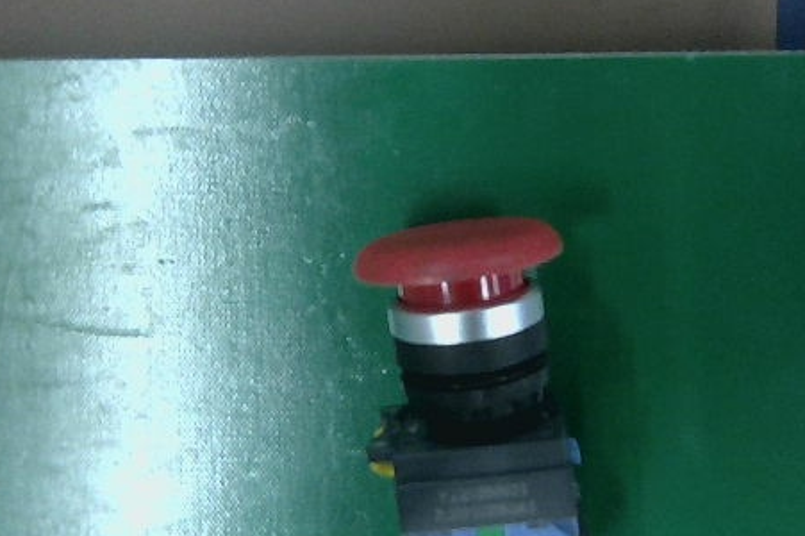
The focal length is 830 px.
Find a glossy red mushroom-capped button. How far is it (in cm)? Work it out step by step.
Pixel: (448, 265)
Opposite edges: (358, 276), (561, 251)
Apparent size = √((561 - 358)² + (276 - 251)²) = 205 px
Physical size ≈ 4.0 cm
Depth = focal length × physical size / apparent size = 830 × 4.0 / 205 = 16.2 cm
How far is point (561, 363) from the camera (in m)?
0.179
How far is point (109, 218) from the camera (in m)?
0.176
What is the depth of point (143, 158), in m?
0.175
